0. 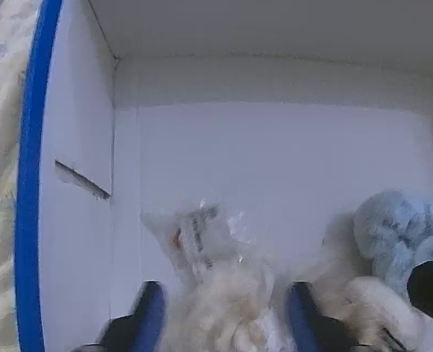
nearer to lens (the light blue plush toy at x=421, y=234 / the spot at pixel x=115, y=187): The light blue plush toy at x=421, y=234
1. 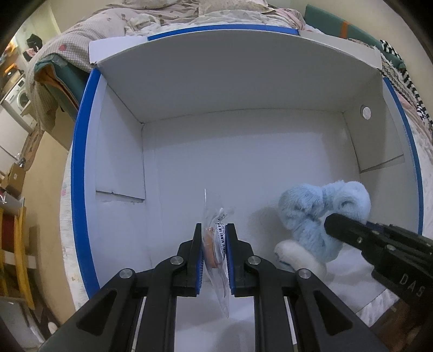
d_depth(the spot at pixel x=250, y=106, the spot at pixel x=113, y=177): 7.4cm
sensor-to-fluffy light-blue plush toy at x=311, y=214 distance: 14.9cm
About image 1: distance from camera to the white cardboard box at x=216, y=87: 16.1cm
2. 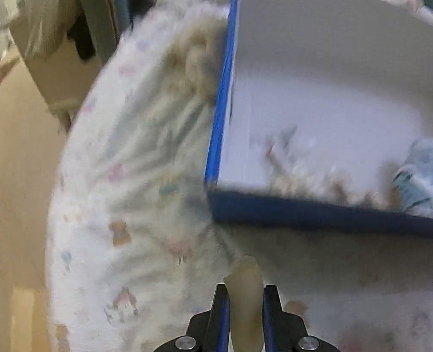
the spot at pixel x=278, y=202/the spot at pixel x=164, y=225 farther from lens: The spot at pixel x=164, y=225
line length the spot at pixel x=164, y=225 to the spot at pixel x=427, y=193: 24.9cm
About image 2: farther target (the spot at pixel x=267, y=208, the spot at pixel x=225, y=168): The spot at pixel x=225, y=168
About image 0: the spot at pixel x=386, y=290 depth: 17.9cm
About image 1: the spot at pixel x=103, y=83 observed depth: 10.7cm
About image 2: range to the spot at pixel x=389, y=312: 17.8cm
